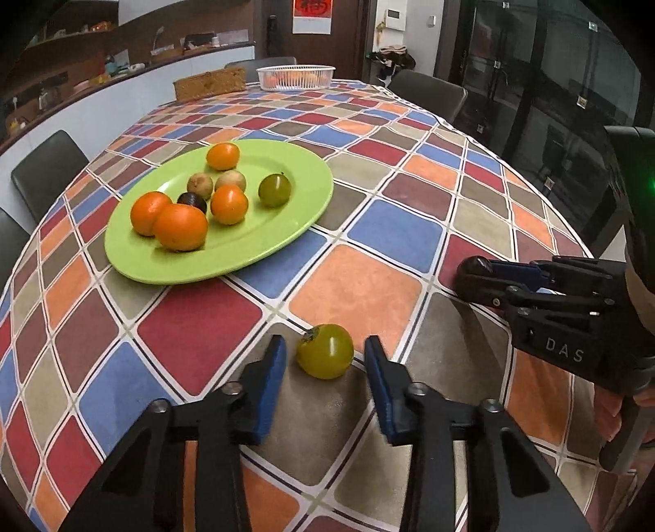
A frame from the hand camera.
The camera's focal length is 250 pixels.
Give me the width of the green tomato at (326, 351), please. -> 1.1in
Looking at this photo, what's the depth of the green tomato at (326, 351)? -> 4.4in
Give an estimate of the distance between the basket at (292, 76) and the large orange at (148, 206). -> 27.5in
